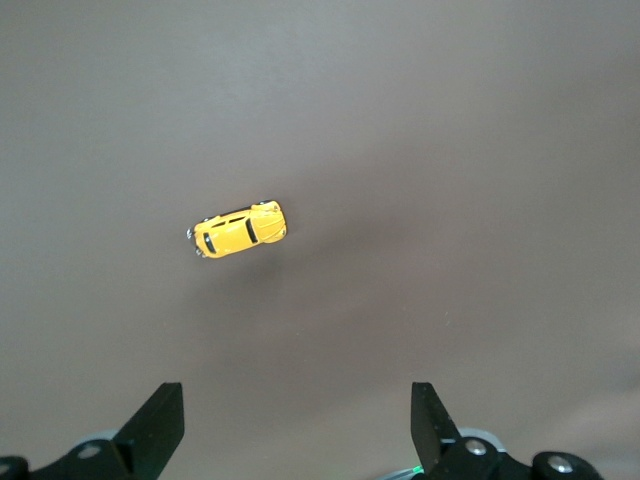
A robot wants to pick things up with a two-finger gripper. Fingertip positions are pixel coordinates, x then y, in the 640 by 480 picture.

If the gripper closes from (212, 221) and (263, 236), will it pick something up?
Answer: No

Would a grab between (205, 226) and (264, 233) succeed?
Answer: No

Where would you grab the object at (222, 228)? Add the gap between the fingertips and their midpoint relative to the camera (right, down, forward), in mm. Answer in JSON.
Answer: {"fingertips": [[229, 204], [246, 252]], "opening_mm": 61, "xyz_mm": [-100, -18, 459]}

